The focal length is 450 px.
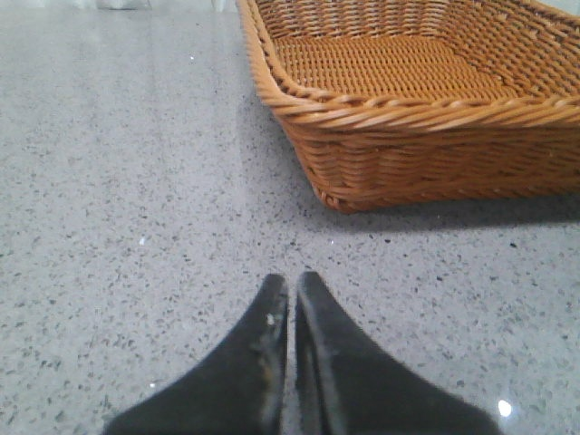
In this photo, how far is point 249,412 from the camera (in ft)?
0.176

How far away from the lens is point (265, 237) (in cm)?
21.0

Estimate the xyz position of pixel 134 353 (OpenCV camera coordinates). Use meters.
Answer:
(-0.054, 0.053, 0.156)

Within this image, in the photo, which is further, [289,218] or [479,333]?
[289,218]

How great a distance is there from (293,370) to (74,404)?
0.079 meters

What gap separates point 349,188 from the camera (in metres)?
0.211

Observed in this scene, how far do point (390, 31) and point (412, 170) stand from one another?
0.997ft

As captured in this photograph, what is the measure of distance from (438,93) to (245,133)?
0.496ft

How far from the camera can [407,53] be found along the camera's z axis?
0.417 m

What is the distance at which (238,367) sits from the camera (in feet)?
0.223

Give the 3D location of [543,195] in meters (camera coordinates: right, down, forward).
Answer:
(0.137, -0.002, 0.245)

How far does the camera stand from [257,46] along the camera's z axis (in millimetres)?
226

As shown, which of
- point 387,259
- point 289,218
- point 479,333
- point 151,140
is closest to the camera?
point 479,333

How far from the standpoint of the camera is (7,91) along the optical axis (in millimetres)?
341

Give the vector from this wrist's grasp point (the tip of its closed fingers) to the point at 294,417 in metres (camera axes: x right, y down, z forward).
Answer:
(0.001, 0.036, 0.026)

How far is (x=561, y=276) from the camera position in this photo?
196 millimetres

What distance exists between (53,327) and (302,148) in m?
0.120

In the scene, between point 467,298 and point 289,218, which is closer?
point 467,298

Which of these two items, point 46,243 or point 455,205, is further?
point 455,205

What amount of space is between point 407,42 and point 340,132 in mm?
313

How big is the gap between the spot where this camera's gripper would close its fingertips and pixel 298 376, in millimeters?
15

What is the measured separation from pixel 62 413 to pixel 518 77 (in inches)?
14.09

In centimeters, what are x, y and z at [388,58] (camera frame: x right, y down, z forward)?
(8.8, -12.7, 40.5)

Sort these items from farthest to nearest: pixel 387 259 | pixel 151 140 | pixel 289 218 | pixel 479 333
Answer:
pixel 151 140 > pixel 289 218 > pixel 387 259 > pixel 479 333

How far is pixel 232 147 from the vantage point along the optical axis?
0.927 ft

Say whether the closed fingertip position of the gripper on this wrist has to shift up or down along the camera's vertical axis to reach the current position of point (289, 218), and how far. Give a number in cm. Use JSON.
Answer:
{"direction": "up", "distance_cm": 2.3}

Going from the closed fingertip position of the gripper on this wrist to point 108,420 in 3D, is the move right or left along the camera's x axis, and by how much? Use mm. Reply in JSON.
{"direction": "left", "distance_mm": 55}
